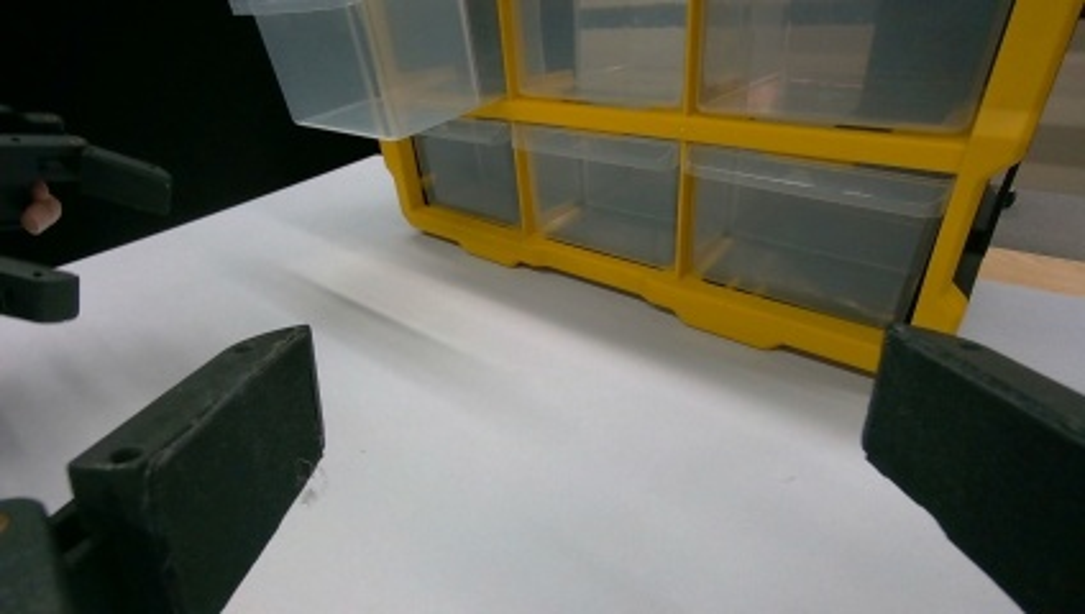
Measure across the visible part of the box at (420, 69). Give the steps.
Actual span: about 13.9 cm
Edge pixels: (275, 69), (502, 69)
Span in pixels = 502 - 275 = 227 px
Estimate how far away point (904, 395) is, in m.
0.084
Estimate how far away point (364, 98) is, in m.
0.300
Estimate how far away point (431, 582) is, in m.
0.206
